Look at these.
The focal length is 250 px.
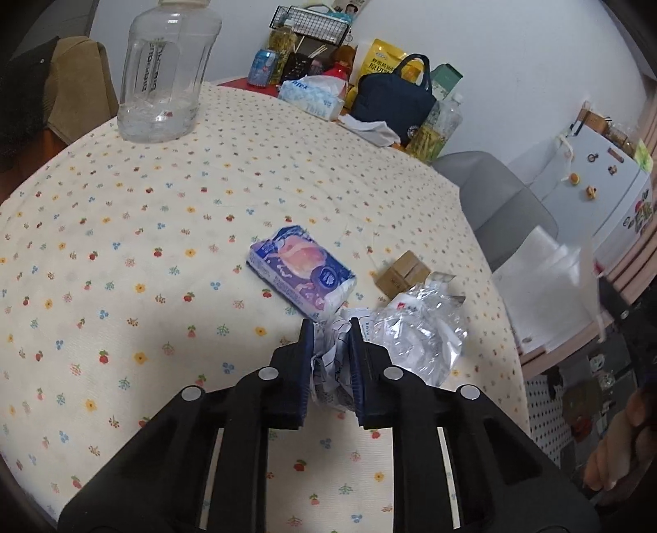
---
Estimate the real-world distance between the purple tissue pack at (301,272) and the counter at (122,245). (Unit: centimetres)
14.2

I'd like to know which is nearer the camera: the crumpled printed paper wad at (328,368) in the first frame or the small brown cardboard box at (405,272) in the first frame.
crumpled printed paper wad

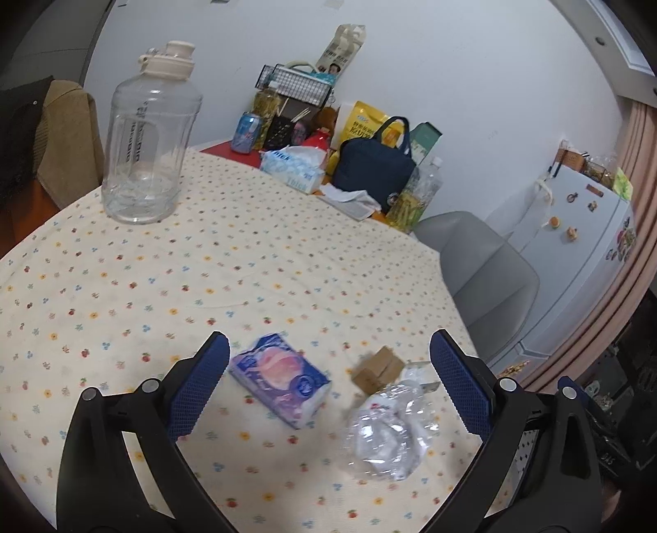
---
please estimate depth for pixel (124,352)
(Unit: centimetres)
14.0

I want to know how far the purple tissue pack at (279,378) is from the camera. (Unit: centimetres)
17.5

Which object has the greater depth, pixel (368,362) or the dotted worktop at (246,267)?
dotted worktop at (246,267)

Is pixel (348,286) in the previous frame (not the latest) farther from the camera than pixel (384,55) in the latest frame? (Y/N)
N

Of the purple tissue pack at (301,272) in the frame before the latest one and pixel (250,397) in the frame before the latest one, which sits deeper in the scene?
purple tissue pack at (301,272) in the frame before the latest one

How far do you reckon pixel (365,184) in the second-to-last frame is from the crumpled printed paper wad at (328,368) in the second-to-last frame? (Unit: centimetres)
30.6

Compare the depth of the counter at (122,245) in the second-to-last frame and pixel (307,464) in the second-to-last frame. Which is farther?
counter at (122,245) in the second-to-last frame

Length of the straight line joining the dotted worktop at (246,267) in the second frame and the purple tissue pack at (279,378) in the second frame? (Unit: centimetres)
15.4

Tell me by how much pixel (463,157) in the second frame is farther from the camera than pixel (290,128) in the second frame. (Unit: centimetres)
17.8

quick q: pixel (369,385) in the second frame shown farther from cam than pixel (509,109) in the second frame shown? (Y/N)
N

